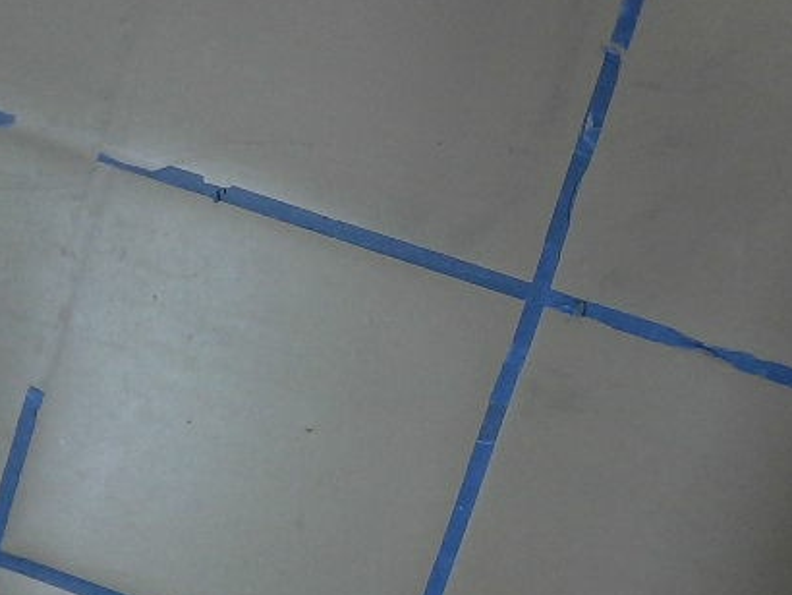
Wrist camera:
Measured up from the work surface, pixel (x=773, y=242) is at 0 millimeters.
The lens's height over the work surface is 478 millimeters.
